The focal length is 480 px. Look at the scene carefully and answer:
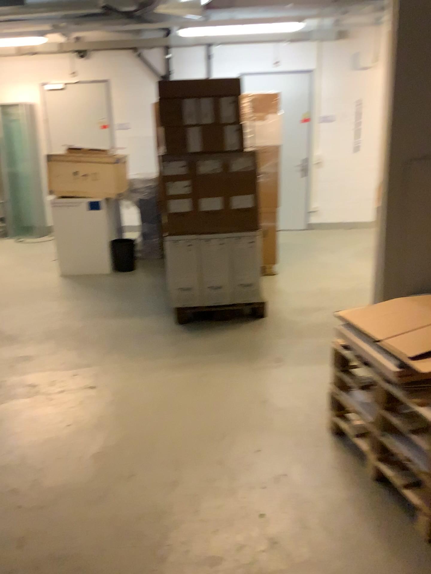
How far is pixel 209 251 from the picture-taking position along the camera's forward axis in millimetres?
3871

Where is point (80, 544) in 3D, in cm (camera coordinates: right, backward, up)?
(-53, -188, -104)

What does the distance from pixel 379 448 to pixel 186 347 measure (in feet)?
5.64

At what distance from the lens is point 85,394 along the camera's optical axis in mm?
2965

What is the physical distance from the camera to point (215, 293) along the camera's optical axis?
13.0 feet

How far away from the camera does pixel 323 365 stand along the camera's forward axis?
324 cm

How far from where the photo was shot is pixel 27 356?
3.52 m

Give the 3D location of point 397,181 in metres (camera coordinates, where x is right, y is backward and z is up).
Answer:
(1.12, -2.91, 0.61)

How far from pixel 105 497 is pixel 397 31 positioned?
295cm

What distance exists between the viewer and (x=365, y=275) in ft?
16.0

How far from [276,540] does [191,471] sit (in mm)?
549

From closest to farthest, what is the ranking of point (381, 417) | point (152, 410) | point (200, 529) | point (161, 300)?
1. point (200, 529)
2. point (381, 417)
3. point (152, 410)
4. point (161, 300)

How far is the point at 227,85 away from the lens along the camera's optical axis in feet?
11.6

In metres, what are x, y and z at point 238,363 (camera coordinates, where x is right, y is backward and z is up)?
(0.16, -3.30, -0.57)

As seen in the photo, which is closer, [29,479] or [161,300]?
[29,479]

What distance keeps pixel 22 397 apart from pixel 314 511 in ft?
6.26

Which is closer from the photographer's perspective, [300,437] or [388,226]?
[300,437]

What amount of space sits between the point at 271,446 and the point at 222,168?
217 centimetres

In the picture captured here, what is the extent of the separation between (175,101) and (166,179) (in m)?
0.58

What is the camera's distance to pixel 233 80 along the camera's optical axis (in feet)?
11.7

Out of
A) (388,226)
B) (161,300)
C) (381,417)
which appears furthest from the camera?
(161,300)

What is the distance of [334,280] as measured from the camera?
4871mm
